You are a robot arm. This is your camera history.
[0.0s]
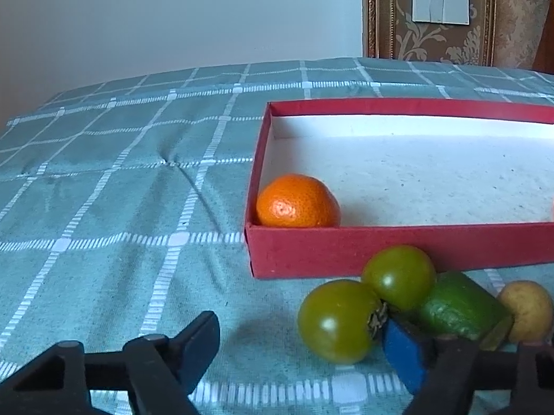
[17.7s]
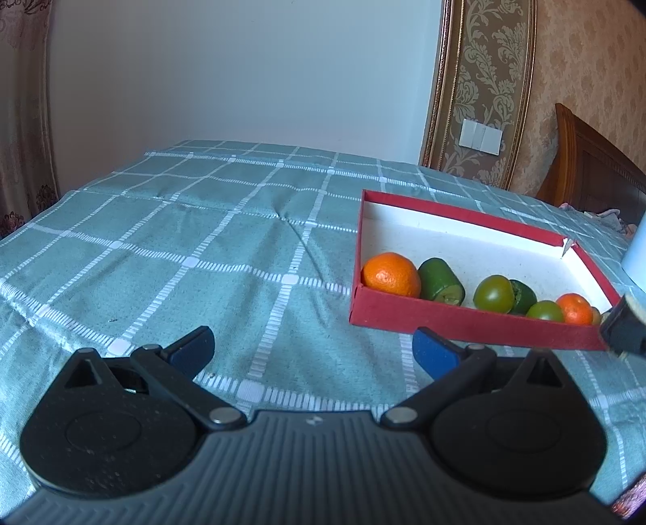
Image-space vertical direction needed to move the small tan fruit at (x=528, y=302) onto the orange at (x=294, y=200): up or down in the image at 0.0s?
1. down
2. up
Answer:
2
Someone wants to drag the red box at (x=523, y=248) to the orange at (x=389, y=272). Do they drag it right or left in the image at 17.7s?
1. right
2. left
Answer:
2
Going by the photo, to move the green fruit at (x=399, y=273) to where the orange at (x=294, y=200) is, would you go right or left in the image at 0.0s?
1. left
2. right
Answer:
1
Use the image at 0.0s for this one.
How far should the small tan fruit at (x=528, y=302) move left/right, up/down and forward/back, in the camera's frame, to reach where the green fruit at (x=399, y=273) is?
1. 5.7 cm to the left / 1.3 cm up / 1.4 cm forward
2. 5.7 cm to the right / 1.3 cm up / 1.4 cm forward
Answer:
1
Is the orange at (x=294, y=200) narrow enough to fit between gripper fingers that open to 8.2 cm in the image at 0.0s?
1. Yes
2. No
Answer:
1
